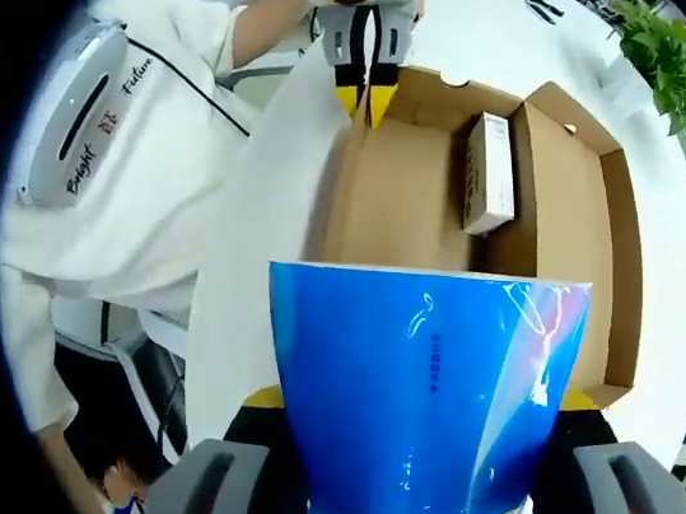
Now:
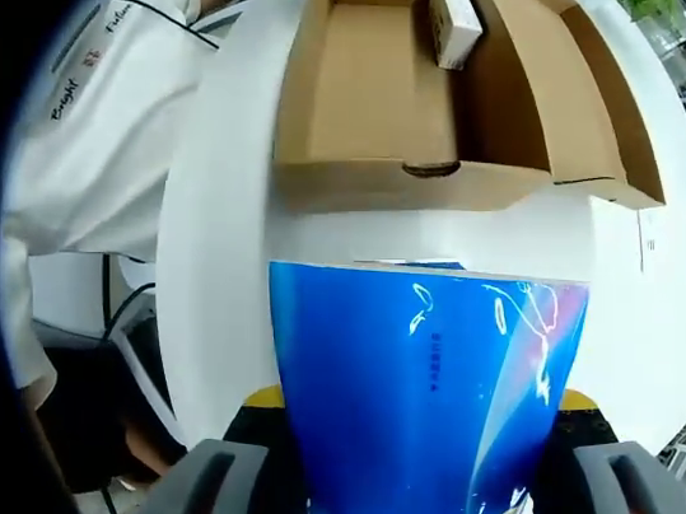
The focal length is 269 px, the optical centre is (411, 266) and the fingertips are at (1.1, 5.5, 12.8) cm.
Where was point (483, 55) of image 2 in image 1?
[507, 241]
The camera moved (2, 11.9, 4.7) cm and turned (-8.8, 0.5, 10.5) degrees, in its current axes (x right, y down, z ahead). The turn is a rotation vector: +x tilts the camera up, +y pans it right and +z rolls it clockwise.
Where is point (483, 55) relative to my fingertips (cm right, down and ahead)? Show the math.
Match in image 1: (507, 241)
Lens distortion: too large to triangulate
Depth ≈ 18.0 cm
Right of the camera ≈ 6.5 cm
Down from the camera ≈ -19.1 cm
Offset = (right, down, depth) - fingertips = (6.5, -19.1, 18.0) - (1.1, 5.5, 12.8) = (5.4, -24.6, 5.2) cm
Between the fingers? no
